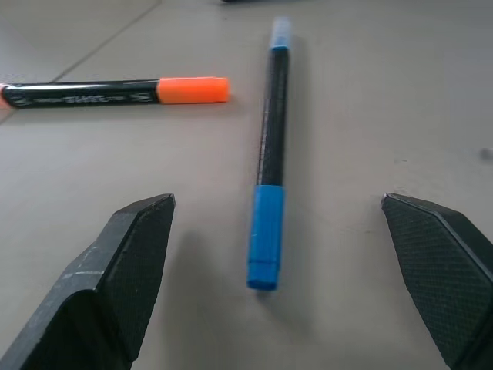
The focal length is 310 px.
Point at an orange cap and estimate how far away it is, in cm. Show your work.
Location: (192, 90)
Opposite edges: (156, 91), (228, 89)
Apparent size = √((228 - 156)² + (91 - 89)²) = 72 px
Physical size ≈ 3.6 cm
Depth = focal length × physical size / apparent size = 310 × 3.6 / 72 = 15.5 cm
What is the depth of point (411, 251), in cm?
8.1
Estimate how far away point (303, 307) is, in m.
0.090
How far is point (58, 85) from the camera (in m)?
0.157
